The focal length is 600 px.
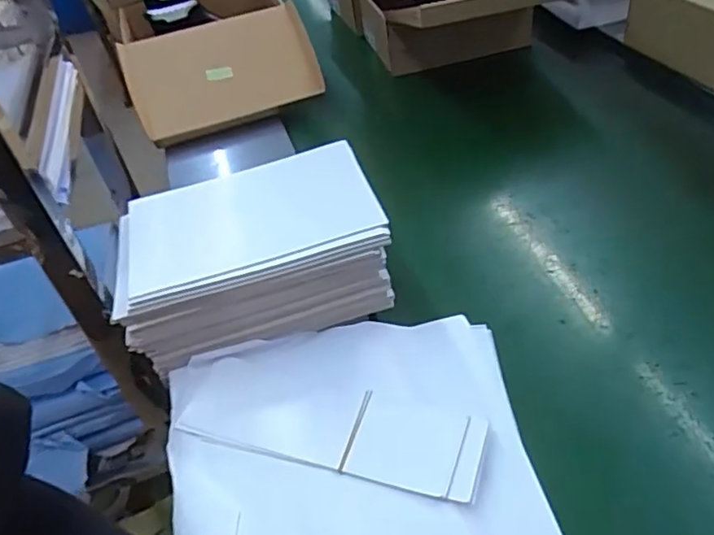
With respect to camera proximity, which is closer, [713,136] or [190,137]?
[713,136]

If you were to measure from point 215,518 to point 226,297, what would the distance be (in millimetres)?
234

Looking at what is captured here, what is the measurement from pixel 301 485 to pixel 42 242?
0.372 metres

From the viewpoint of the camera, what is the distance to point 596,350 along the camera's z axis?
727 millimetres

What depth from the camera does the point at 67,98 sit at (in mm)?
948

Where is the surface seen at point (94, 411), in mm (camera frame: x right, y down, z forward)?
(-374, 207, 885)

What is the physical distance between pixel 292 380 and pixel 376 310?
0.453 ft

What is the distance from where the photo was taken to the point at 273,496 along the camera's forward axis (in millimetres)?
629

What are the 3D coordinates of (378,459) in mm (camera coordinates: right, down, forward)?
(23, 199, 623)

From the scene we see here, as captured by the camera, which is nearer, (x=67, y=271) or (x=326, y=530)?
(x=326, y=530)

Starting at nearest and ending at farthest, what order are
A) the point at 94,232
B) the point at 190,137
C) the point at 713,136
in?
the point at 713,136 → the point at 94,232 → the point at 190,137

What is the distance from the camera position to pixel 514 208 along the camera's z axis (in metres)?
0.937

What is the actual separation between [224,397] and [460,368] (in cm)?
28.5

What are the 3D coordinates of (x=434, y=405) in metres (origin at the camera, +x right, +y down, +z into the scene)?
(0.086, 0.153, 0.666)

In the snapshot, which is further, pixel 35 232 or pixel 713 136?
pixel 713 136

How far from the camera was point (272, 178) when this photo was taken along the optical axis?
0.804 meters

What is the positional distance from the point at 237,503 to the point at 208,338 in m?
0.194

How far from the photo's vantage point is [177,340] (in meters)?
0.718

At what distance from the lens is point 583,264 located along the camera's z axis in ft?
2.803

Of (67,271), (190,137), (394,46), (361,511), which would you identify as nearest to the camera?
(361,511)

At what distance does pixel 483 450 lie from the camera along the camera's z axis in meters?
0.622

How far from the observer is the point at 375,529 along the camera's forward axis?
1.933 ft
